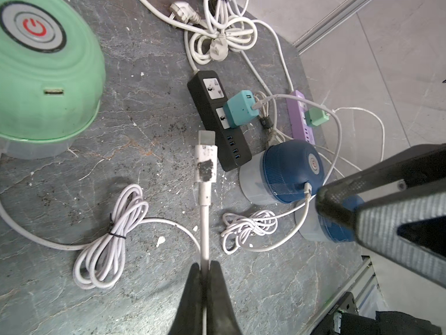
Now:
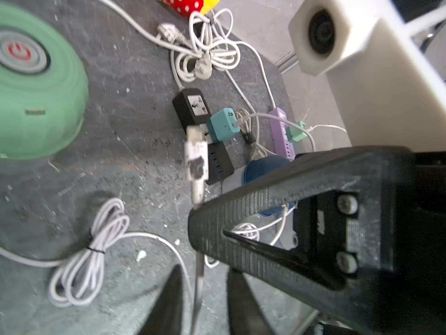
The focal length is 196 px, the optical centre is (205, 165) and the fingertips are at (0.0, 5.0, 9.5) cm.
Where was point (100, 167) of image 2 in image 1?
[117, 153]
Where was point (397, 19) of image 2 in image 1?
out of view
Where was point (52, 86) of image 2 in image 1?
[69, 65]
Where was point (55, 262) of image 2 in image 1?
[78, 246]
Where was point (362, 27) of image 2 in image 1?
out of view
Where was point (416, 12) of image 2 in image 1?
out of view
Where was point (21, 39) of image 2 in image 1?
[35, 14]
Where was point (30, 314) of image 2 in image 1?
[58, 295]
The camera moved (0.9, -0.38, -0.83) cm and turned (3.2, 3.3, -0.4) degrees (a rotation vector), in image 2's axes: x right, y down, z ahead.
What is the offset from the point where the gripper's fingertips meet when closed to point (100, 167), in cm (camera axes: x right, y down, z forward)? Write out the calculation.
Same point in image 1: (117, 153)
Lens distortion: small
Without the rotation = (117, 153) rotated by (-3.2, -3.3, 0.4) degrees = (103, 163)
Shift in y = 163 - 167 = -4 px, too small to triangulate
Depth ≈ 23.4 cm
Right of the camera = (x - centre x) × depth / focal length = (100 - 205) × 23.4 / 196 = -12.5 cm
Down from the camera = (y - centre y) × depth / focal length = (167 - 165) × 23.4 / 196 = 0.2 cm
Offset = (right, down, depth) - fingertips = (-12.5, 0.2, 23.4) - (0.0, 5.0, 9.5) = (-12.5, -4.8, 13.9) cm
Between the fingers? no
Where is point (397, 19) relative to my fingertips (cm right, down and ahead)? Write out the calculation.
Same point in image 1: out of view, so can't triangulate
Depth ≈ 7.8 cm
Right of the camera ≈ 7.7 cm
Down from the camera ≈ -5.4 cm
Offset = (right, down, depth) - fingertips = (7.7, -5.4, 7.8) - (0.0, 5.0, 9.5) = (7.7, -10.4, -1.7) cm
Between the fingers? no
